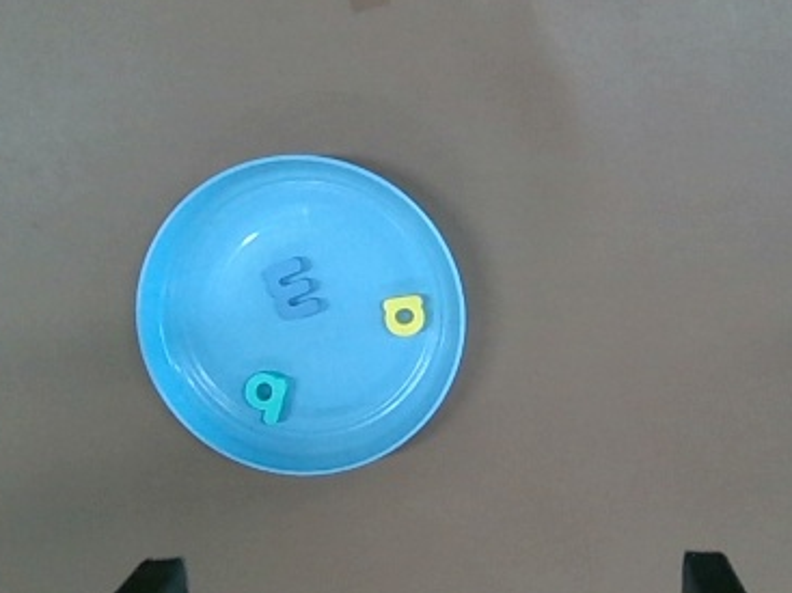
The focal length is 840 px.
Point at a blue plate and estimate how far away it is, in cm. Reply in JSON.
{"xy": [301, 300], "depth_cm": 52.3}
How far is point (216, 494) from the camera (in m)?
0.545
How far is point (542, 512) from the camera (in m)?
0.553
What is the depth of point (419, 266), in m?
0.522
